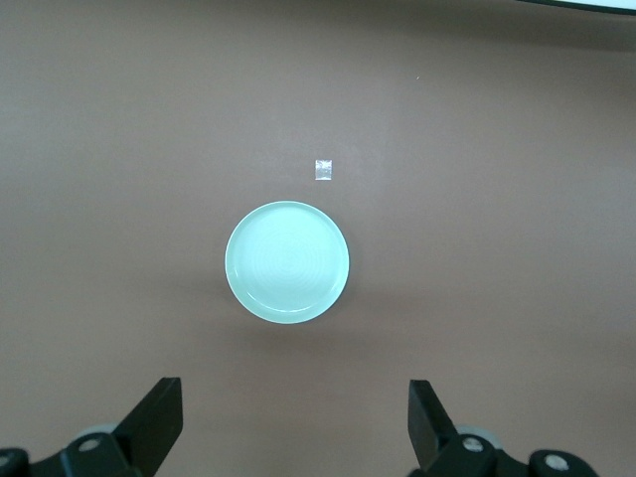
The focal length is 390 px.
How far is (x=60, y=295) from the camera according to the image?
1.936ft

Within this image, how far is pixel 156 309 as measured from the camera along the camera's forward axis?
595 millimetres

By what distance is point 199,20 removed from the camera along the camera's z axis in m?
0.56

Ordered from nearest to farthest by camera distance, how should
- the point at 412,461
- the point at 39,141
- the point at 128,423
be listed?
the point at 128,423
the point at 39,141
the point at 412,461

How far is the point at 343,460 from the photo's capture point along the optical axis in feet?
2.03

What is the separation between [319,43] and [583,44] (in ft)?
1.29

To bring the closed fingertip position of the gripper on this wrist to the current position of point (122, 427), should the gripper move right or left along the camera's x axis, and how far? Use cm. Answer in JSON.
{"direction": "left", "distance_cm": 5.0}

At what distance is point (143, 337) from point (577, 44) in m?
0.80

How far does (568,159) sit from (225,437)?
0.69 m

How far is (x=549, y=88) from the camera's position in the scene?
57.3 cm

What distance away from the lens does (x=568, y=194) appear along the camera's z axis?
58.8 cm

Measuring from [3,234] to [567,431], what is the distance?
0.94 metres

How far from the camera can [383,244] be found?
0.59 metres

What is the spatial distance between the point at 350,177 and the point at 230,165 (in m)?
0.18

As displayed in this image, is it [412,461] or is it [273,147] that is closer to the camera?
[273,147]

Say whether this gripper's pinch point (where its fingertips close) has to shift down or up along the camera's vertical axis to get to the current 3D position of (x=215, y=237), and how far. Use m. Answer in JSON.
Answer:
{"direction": "up", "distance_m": 0.071}

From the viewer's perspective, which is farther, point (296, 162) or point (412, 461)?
point (412, 461)

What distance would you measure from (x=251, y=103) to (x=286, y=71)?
70 millimetres

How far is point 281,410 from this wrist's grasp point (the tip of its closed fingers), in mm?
495

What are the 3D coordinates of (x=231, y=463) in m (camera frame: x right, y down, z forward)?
(-0.146, 0.357, 0.618)

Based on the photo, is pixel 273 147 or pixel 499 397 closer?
pixel 273 147

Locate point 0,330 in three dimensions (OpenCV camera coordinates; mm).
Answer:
(-498, 136, 593)

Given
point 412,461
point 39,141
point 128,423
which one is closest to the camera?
point 128,423

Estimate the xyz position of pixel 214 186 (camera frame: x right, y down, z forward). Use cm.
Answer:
(-16.1, -8.5, 57.9)

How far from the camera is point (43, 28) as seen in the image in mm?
555

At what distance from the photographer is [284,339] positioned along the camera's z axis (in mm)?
602

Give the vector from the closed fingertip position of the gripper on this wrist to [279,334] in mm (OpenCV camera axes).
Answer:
(-54, 81, 437)
